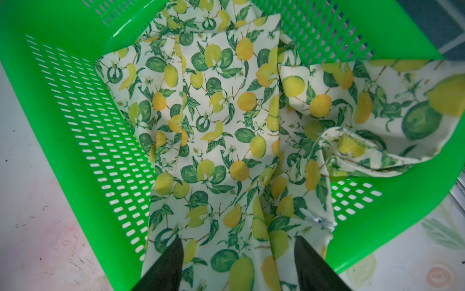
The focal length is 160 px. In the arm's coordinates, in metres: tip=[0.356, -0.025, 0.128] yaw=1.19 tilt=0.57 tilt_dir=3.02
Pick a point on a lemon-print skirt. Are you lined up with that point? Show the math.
Lemon-print skirt: pixel (221, 120)
Where the gripper would land: (247, 205)
Error right in the image ~ -0.030 m
Error up in the image ~ 0.092 m
Image right, in the arm's axes = (cos(yaw), sin(yaw)) = (cos(1.19), sin(1.19)) = (0.372, 0.928)
Image up, in the arm's axes = (-sin(yaw), cos(yaw)) = (-0.928, 0.372)
Move = error right * image right + error up * image up = -0.030 * (0.372, 0.928) + 0.092 * (-0.928, 0.372) = (-0.097, 0.006) m
New position = tip + move = (0.356, -0.025) + (-0.097, 0.006) = (0.259, -0.019) m
Length of the move = sqrt((-0.097)**2 + 0.006**2) = 0.097 m
Lined up (within 0.02 m)? 0.097 >= 0.02, so no
